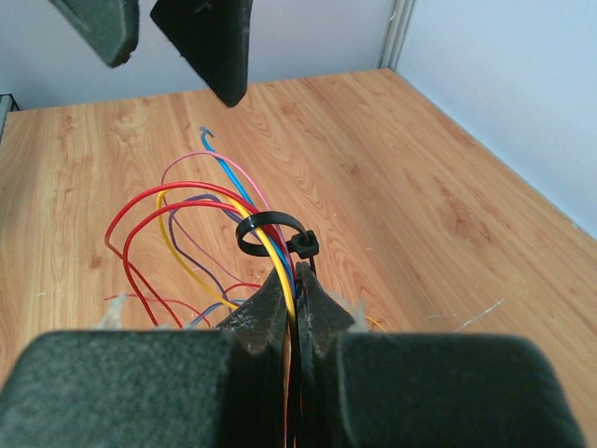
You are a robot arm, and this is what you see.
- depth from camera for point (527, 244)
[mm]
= 457
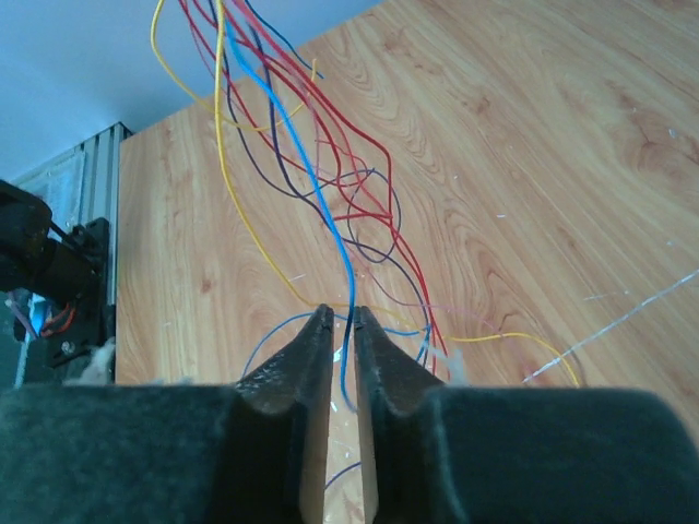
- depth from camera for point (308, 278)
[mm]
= 414
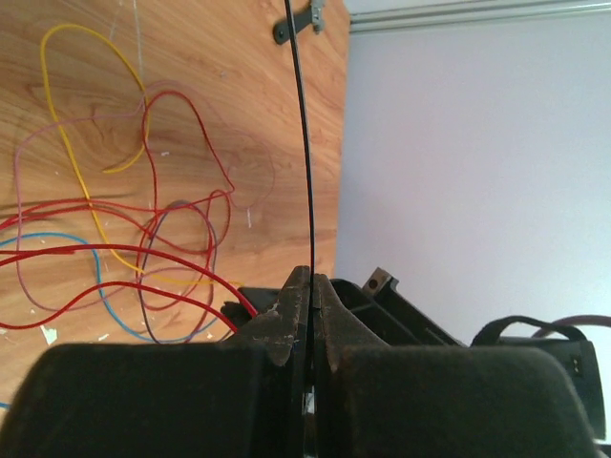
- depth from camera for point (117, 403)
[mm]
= 31
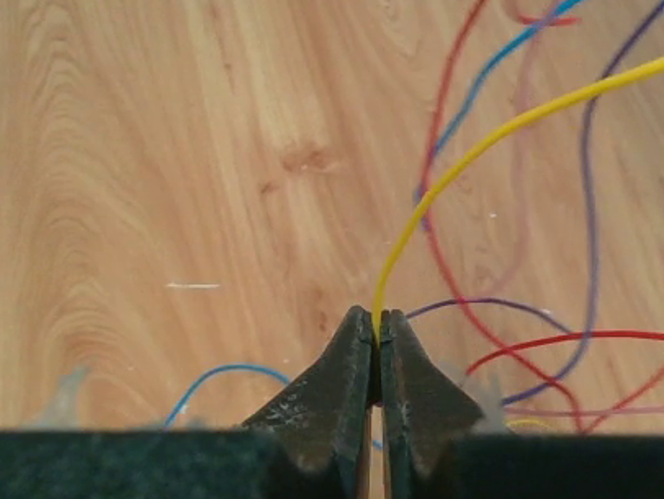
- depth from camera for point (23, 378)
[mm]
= 248
